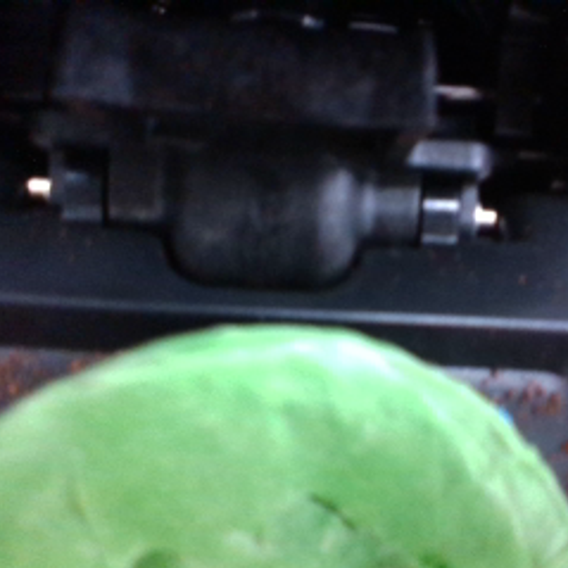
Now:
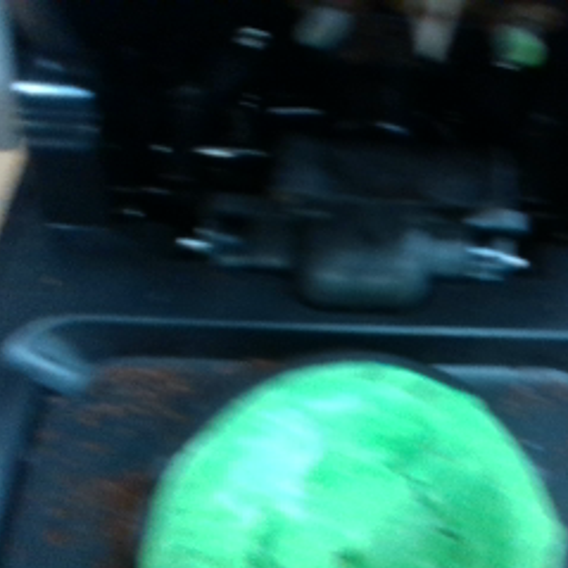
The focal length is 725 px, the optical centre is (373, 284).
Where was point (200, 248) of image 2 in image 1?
[42, 193]
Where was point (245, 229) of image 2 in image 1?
[100, 166]
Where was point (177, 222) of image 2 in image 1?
[19, 157]
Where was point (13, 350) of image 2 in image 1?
out of view
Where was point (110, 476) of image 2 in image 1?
out of view
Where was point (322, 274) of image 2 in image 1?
[199, 232]
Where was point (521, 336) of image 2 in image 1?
[484, 325]
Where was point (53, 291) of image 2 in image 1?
out of view
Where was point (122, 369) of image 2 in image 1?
out of view
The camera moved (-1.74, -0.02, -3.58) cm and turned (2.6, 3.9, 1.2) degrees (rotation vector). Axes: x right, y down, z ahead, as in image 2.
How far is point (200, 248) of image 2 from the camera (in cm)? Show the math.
In image 1: (42, 193)
Lens distortion: small
With the camera's turn undone = (42, 193) rotated by (-2.6, -3.9, -1.2) degrees = (-20, 231)
Parallax in x = -20 - 200 = -220 px
Pixels from centre = -20 - 373 = -393 px
Depth = (focal length * move right - pixels from centre * move ahead) / parallax = (725 * (-1.74) - (-393) * (-3.58)) / (-220) = (-1261.5 - 1406.94) / (-220) = -2668.44 / (-220) = 12.1 cm
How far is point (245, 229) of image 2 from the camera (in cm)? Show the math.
In image 1: (100, 166)
Lens distortion: small
With the camera's turn undone = (100, 166) rotated by (-2.6, -3.9, -1.2) degrees = (42, 203)
Parallax in x = 42 - 245 = -203 px
Pixels from centre = 42 - 373 = -331 px
Depth = (focal length * move right - pixels from centre * move ahead) / parallax = (725 * (-1.74) - (-331) * (-3.58)) / (-203) = (-1261.5 - 1184.98) / (-203) = -2446.48 / (-203) = 12.1 cm
